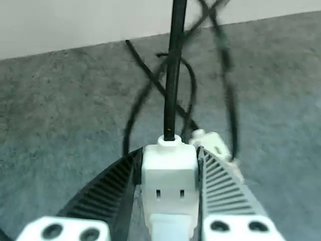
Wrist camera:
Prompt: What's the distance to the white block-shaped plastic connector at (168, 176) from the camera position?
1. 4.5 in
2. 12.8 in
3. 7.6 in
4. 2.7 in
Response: 1

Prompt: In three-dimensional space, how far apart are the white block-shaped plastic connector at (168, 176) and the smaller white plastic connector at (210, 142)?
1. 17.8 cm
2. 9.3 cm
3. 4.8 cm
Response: 2

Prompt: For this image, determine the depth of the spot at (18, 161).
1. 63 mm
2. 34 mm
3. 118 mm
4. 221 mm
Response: 4

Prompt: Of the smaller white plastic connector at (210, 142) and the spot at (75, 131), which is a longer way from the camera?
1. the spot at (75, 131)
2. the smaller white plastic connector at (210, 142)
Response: 1

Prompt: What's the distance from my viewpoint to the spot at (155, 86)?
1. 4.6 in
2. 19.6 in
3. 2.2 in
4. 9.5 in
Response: 4

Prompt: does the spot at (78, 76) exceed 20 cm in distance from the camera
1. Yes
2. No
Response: 1

